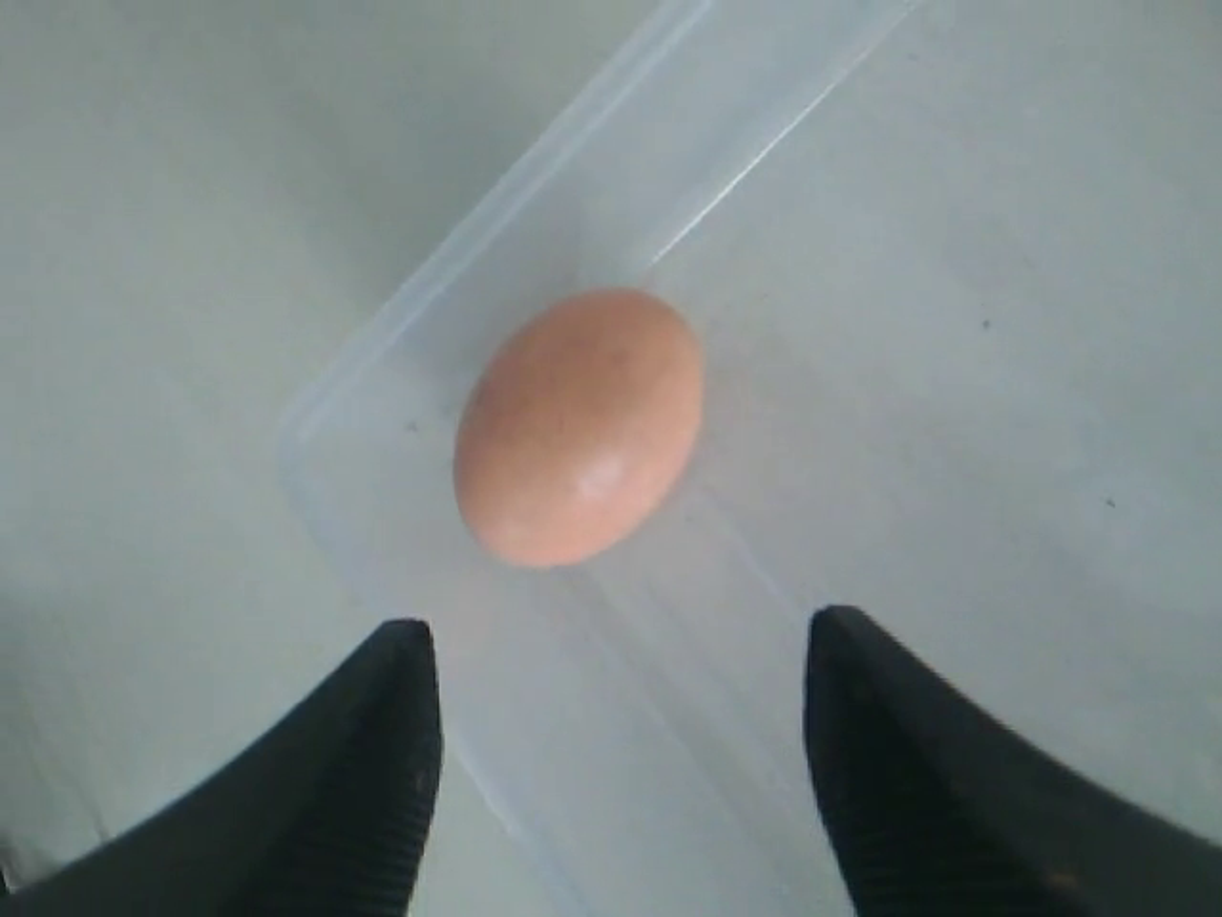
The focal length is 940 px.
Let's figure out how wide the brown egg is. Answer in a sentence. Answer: The physical width of the brown egg comes out to 4.2 cm.
